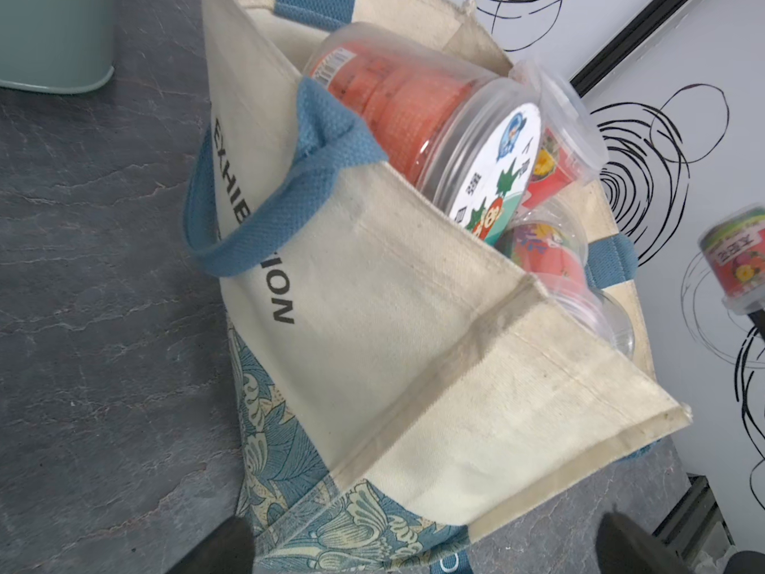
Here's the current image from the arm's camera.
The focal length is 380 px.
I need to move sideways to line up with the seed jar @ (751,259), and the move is twenty-seven centimetres to the right.
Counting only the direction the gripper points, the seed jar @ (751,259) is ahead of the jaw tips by twenty-three centimetres.
